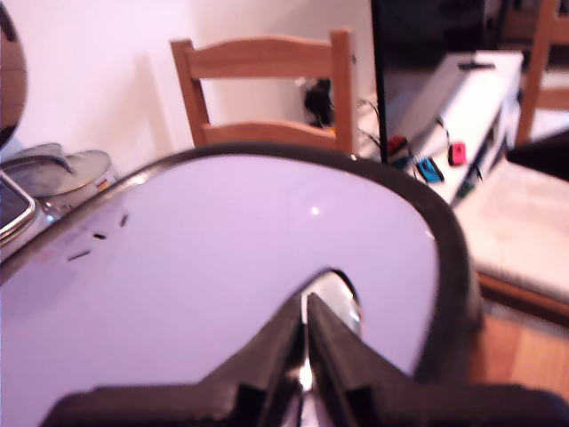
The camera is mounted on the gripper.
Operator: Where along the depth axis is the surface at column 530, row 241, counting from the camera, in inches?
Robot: 31.9 inches
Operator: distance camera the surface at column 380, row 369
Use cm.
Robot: 8.4 centimeters
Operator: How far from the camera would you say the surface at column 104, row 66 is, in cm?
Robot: 67.6 centimeters
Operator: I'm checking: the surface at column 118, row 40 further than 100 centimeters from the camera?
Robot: No
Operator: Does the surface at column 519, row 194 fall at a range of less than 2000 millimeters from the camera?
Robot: Yes
